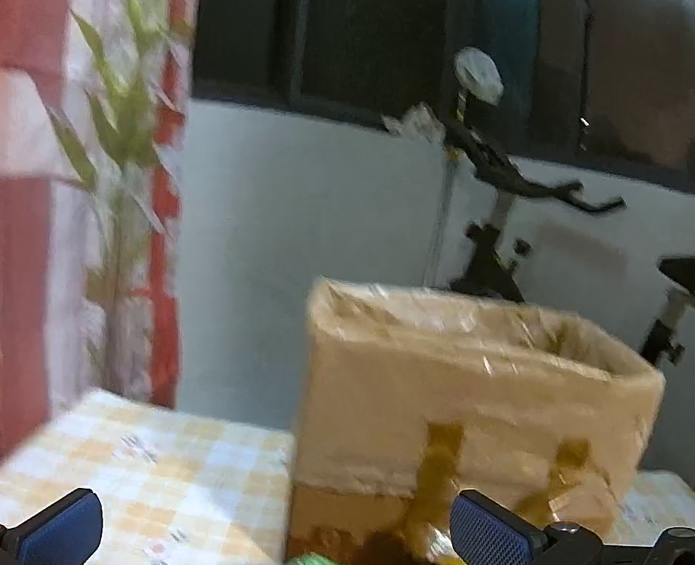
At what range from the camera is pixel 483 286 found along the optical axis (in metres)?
1.565

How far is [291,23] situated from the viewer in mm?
1545

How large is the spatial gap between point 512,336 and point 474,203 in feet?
4.622

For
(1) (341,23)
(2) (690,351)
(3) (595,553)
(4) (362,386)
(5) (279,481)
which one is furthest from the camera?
(1) (341,23)

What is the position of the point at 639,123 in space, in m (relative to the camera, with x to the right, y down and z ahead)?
(0.952, -0.541, 1.535)

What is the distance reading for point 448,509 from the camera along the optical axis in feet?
1.306

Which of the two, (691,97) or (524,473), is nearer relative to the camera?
(524,473)

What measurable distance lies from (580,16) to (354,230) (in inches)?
45.71

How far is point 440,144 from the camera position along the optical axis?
75.21 inches

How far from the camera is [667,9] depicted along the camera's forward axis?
4.594 ft

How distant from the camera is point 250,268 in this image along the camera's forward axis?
1459 mm

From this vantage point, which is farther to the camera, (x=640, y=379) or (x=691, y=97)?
(x=691, y=97)

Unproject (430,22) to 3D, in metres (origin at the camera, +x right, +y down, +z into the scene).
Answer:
(0.349, -1.029, 1.955)

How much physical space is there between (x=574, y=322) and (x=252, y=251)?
1.031m

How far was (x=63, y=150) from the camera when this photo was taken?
0.601 metres

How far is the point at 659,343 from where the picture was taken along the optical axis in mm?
1186

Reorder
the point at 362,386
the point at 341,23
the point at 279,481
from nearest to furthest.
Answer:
the point at 362,386
the point at 279,481
the point at 341,23

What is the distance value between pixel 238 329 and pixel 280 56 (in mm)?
844

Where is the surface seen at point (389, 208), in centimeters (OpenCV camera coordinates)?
(14.0, -24.6, 178.9)

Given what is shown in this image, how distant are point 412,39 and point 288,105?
689mm

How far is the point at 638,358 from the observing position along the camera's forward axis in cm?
44.2

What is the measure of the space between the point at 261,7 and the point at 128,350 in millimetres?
1174

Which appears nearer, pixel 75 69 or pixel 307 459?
pixel 307 459
